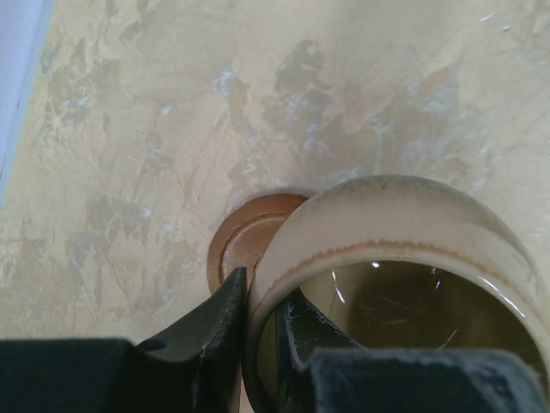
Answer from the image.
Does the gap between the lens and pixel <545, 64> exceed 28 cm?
No.
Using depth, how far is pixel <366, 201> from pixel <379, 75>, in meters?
0.149
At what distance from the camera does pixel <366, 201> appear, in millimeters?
99
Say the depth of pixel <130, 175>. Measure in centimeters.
27.2
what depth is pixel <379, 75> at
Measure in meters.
0.220
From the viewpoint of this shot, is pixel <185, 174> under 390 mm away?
Yes.
